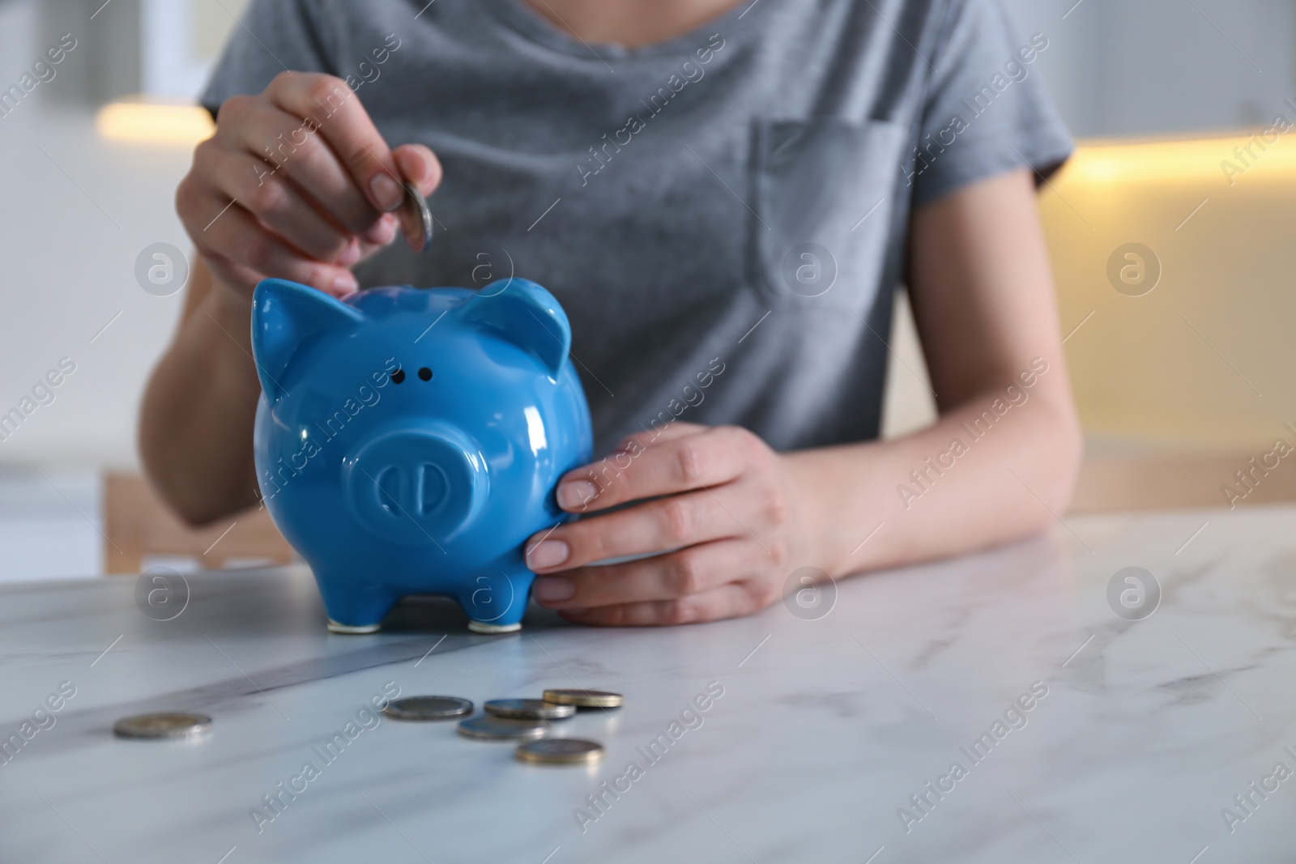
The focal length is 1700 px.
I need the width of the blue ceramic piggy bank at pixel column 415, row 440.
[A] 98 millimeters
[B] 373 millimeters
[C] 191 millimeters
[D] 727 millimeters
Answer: A
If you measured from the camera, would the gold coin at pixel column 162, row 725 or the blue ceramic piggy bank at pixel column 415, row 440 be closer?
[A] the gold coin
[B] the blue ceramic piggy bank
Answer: A
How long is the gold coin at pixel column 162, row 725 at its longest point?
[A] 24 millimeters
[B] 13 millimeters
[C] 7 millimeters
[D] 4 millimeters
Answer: A
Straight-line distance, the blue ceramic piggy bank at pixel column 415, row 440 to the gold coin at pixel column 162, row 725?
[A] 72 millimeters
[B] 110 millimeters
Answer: B
